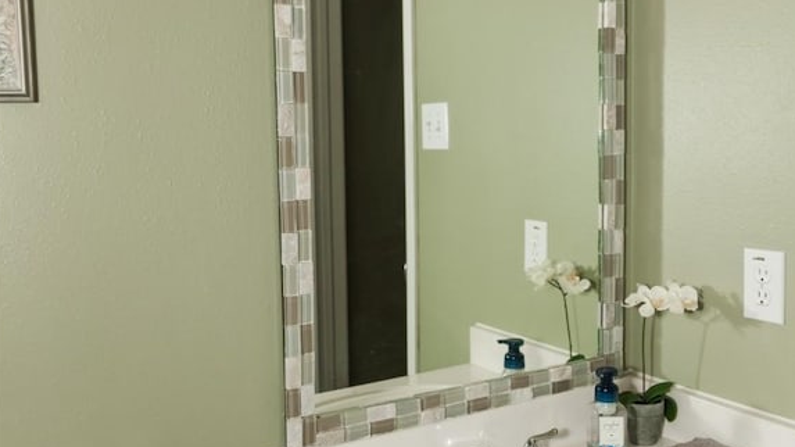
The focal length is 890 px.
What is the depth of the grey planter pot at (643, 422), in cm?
158.3
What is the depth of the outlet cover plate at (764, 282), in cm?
145.4
